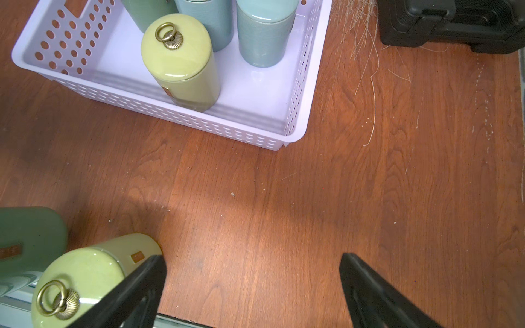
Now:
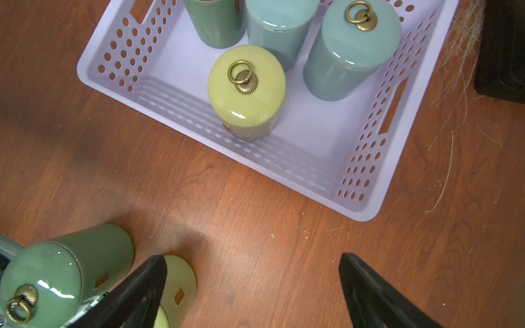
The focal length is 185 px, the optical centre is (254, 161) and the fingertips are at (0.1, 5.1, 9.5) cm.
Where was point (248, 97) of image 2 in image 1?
[176, 52]
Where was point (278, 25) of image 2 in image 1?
out of view
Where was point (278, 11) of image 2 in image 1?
out of view
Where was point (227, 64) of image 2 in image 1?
[154, 28]
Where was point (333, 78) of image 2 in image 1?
[260, 41]
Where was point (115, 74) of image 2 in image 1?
[56, 63]
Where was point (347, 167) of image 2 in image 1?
[287, 116]
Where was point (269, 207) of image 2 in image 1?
[225, 169]
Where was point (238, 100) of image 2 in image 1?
[168, 57]
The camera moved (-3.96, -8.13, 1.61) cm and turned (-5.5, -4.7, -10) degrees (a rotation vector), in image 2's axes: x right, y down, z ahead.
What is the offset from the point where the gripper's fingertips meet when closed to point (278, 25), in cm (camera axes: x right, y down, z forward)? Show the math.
Same point in image 1: out of view, so can't triangulate
Estimated depth ≈ 18.8 cm
Right of the camera ≈ 2.5 cm
Down from the camera ≈ -12.9 cm
Offset = (right, down, depth) - fingertips = (2.5, -12.9, 18.8) - (0.1, 5.1, 9.5) = (2.4, -18.0, 9.3) cm
Would the fingertips close on that exact spot? no
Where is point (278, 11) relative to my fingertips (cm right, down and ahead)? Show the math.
Same point in image 1: out of view, so can't triangulate
Estimated depth ≈ 18.5 cm
Right of the camera ≈ 2.5 cm
Down from the camera ≈ -14.1 cm
Offset = (right, down, depth) - fingertips = (2.5, -14.1, 18.5) - (0.1, 5.1, 9.5) = (2.4, -19.2, 9.0) cm
Would the fingertips close on that exact spot? no
